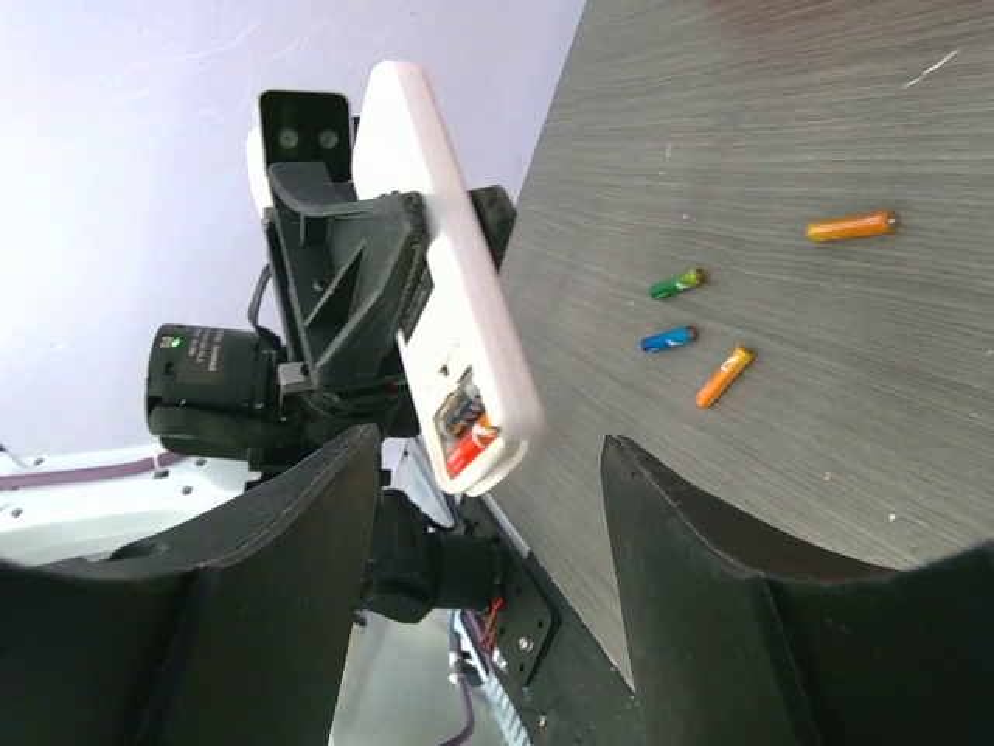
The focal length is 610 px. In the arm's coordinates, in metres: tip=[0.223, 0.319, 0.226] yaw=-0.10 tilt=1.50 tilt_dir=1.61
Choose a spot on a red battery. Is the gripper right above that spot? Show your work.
Red battery: at (485, 434)
Where the gripper would land: (492, 447)
Offset right in the picture ≈ -0.002 m
Offset up in the picture ≈ 0.003 m
Picture right, in the arm's axes = (cos(yaw), sin(yaw)) = (cos(-0.10), sin(-0.10)) = (0.995, -0.100)
Picture up, in the arm's axes = (-sin(yaw), cos(yaw)) = (0.100, 0.995)
Move = offset right · picture right + offset up · picture up = -0.002 · (0.995, -0.100) + 0.003 · (0.100, 0.995) = (-0.002, 0.003) m
Goal = tip + move = (0.223, 0.319) + (-0.002, 0.003) = (0.221, 0.322) m
Distance to move = √((-0.002)² + 0.003²) = 0.004 m
Lined up (within 0.02 m)? 0.004 < 0.02, so yes
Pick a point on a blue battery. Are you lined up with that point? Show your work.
Blue battery: at (677, 338)
Where the gripper would land: (492, 447)
Offset right in the picture ≈ -0.102 m (measured in the arm's xy plane; from this camera angle, the point appears right of the landing spot)
Offset up in the picture ≈ 0.157 m
Picture right, in the arm's axes = (cos(yaw), sin(yaw)) = (cos(-0.10), sin(-0.10)) = (0.995, -0.100)
Picture up, in the arm's axes = (-sin(yaw), cos(yaw)) = (0.100, 0.995)
Move = offset right · picture right + offset up · picture up = -0.102 · (0.995, -0.100) + 0.157 · (0.100, 0.995) = (-0.086, 0.166) m
Goal = tip + move = (0.223, 0.319) + (-0.086, 0.166) = (0.137, 0.485) m
Distance to move = √((-0.086)² + 0.166²) = 0.187 m
Lined up (within 0.02 m)? 0.187 ≥ 0.02, so no
